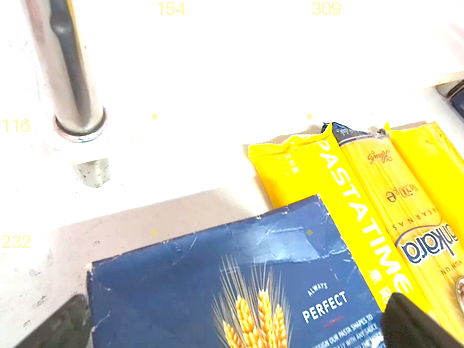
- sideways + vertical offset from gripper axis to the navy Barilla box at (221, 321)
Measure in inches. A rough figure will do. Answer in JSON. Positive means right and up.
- {"right_in": 0, "up_in": -2}
